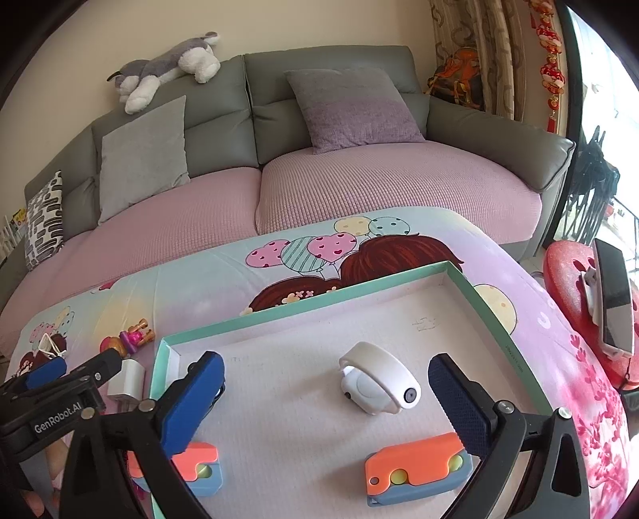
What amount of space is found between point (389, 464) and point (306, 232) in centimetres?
30.1

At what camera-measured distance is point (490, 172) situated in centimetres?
50.9

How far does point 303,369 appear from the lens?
7.57 inches

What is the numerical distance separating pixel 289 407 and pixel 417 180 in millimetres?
487

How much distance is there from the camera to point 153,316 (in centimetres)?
25.6

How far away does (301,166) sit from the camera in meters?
0.593

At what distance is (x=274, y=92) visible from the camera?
0.733 metres

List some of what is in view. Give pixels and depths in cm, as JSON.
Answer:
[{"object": "white wristband", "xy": [380, 379], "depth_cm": 13.4}, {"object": "orange toy", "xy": [415, 467], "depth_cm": 11.0}, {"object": "teal tray", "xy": [319, 303], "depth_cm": 21.3}]

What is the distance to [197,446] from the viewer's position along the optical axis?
5.07 inches

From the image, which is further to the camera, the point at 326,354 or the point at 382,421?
the point at 326,354

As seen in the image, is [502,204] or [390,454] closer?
[390,454]

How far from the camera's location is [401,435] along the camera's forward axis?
14.4 cm

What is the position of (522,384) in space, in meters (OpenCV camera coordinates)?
(0.156, 0.081, 0.133)

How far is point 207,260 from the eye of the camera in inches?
13.00

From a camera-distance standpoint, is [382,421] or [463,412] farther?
[382,421]

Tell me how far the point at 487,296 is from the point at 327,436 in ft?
0.664

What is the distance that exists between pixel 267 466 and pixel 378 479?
3.11 inches

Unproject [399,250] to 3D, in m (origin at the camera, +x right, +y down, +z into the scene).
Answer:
(0.091, -0.039, 0.287)
